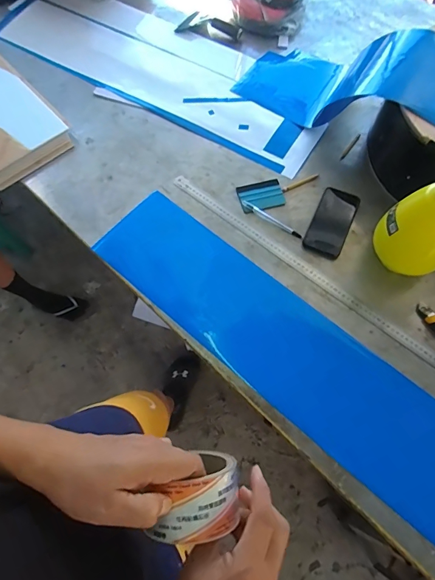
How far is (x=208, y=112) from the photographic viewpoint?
0.945 m

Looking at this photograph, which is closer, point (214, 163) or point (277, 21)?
point (214, 163)

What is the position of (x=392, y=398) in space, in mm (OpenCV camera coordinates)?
(330, 205, 717)

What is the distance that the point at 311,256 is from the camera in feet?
2.596

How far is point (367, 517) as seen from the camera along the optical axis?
1.988 ft

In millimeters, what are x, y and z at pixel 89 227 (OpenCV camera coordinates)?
(-276, -136, 820)

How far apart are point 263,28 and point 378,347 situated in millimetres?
906

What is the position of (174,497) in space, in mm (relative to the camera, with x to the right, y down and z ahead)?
(-38, 180, 331)

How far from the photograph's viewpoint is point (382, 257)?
0.744m

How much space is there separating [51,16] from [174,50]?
38.7 cm

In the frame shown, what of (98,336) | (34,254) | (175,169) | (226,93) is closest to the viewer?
(175,169)

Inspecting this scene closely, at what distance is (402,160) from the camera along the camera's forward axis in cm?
81.1

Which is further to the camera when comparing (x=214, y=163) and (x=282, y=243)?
(x=214, y=163)

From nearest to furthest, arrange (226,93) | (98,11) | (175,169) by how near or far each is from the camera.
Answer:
1. (175,169)
2. (226,93)
3. (98,11)

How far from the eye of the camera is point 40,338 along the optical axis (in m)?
1.456

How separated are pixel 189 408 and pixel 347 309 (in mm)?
816

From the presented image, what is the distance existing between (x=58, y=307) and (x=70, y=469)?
1.278m

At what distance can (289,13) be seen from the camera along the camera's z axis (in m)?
1.040

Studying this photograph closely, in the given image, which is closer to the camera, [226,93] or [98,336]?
[226,93]

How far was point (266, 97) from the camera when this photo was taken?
96.7 centimetres

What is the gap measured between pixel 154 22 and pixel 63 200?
660 mm

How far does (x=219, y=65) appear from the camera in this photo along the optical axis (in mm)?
1015

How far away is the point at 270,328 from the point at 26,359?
3.496 feet
